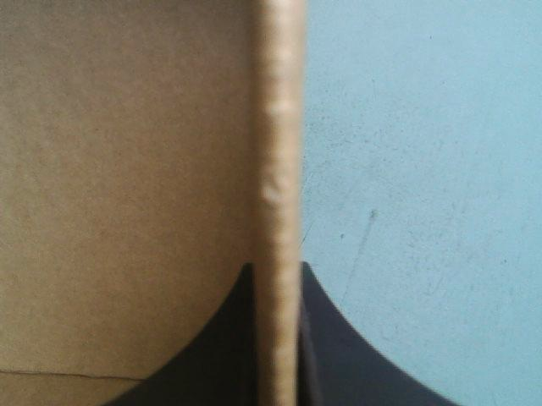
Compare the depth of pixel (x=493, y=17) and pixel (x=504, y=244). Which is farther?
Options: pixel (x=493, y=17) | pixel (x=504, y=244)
pixel (x=493, y=17)

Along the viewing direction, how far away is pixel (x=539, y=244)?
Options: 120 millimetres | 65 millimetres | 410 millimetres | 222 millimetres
410 millimetres

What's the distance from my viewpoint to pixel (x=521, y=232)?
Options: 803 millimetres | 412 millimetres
412 millimetres

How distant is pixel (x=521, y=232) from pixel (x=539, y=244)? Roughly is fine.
20 millimetres.

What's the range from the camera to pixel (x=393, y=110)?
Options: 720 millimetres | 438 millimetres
438 millimetres

